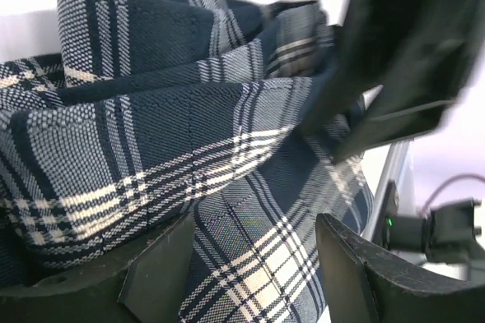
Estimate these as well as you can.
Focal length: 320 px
Camera distance of the cloth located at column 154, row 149, in centimetres?
=> 11.4 centimeters.
Is the target, the cloth, left or right of where the fingers are?
=> Left.
